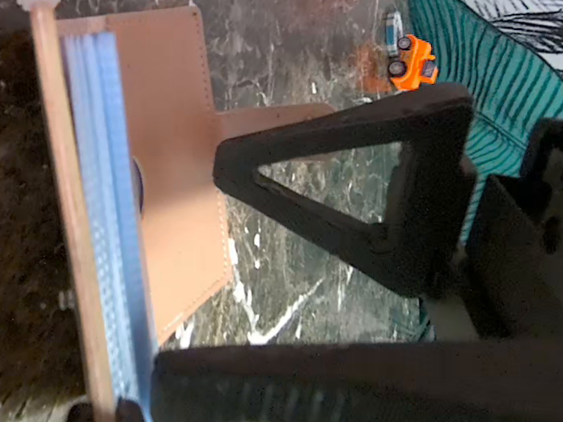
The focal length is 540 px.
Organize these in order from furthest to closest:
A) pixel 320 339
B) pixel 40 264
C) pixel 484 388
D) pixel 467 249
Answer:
1. pixel 320 339
2. pixel 467 249
3. pixel 40 264
4. pixel 484 388

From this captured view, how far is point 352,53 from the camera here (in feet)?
1.407

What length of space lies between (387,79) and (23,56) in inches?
17.41

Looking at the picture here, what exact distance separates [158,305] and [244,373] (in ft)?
0.292

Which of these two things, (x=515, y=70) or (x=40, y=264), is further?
(x=515, y=70)

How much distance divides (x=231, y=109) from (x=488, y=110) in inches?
20.39

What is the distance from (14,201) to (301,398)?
0.262 feet

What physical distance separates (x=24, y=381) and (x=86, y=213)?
0.064m

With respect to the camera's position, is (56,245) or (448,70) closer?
(56,245)

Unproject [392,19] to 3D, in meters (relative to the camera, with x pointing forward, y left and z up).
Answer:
(0.538, -0.095, 0.166)

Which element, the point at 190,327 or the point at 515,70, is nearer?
the point at 190,327

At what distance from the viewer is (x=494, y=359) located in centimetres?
9.6

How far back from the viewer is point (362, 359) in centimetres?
9.7

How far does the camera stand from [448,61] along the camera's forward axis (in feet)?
2.314

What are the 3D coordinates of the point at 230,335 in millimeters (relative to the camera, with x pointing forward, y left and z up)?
(251, 25, -50)

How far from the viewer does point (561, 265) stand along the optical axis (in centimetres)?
13.7

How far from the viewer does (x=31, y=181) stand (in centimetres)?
13.2

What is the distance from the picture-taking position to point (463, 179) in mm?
194

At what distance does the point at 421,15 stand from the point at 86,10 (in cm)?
61.9

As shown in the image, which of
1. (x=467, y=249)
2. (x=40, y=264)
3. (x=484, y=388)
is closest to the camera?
(x=484, y=388)

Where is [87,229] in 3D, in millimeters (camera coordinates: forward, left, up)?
(95, 35, -4)

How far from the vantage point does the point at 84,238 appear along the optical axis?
9.4 centimetres

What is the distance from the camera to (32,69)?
0.130m
